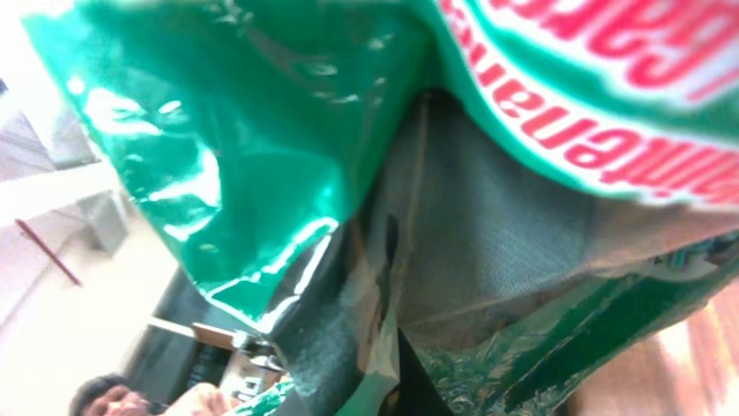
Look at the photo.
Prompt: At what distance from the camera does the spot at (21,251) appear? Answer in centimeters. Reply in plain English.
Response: The distance from the camera to the spot at (21,251) is 269.7cm.

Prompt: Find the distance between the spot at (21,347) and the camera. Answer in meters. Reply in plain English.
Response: The camera is separated from the spot at (21,347) by 2.450m.

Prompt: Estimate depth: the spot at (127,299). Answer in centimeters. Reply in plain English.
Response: From the viewpoint of this photo, the spot at (127,299) is 281.3cm away.

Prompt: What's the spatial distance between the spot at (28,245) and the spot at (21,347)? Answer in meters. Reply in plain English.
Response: The vector from the spot at (28,245) to the spot at (21,347) has a length of 0.735m.

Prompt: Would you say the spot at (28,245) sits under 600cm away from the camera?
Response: yes

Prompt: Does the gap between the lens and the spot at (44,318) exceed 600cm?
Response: no

